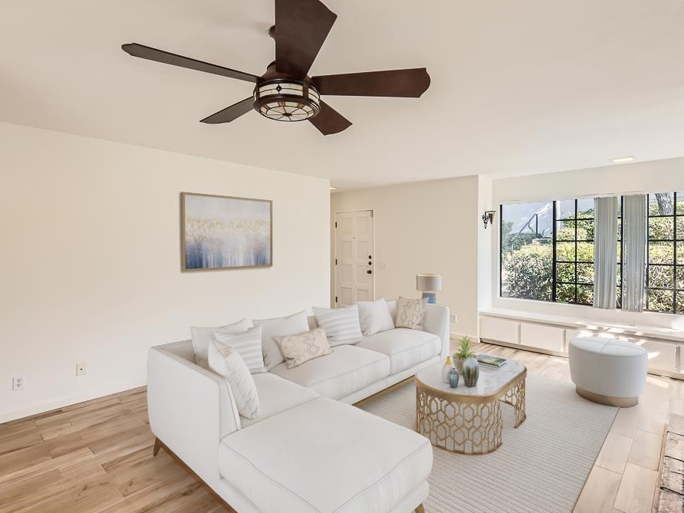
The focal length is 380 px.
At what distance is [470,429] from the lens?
2878 mm

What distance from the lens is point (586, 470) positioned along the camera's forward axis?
8.54 feet

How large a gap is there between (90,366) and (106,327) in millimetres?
365

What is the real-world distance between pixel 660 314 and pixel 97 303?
635 cm

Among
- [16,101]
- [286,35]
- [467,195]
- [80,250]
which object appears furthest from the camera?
[467,195]

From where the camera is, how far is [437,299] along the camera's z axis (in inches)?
244

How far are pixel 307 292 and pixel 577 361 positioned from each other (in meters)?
3.52

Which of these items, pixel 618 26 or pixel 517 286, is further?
pixel 517 286

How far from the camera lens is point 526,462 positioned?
8.90 feet

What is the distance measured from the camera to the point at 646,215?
475 centimetres

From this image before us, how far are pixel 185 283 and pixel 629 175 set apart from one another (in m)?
5.63

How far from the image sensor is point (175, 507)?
7.40 feet

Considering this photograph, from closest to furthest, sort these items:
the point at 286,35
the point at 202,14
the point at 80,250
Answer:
the point at 286,35 < the point at 202,14 < the point at 80,250

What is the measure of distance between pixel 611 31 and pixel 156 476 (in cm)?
357

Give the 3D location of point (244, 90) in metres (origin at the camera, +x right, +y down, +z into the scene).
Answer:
(-0.63, -1.08, 2.41)

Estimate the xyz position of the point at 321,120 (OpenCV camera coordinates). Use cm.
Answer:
(-12, -82, 223)

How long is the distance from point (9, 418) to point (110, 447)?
1152mm

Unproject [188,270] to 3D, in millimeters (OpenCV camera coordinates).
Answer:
(-1758, 143, 4388)

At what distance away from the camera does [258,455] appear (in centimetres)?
187

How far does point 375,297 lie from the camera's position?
7049 mm

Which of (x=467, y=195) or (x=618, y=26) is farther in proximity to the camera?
(x=467, y=195)

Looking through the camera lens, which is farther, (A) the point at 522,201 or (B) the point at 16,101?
(A) the point at 522,201

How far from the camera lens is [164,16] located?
162 cm
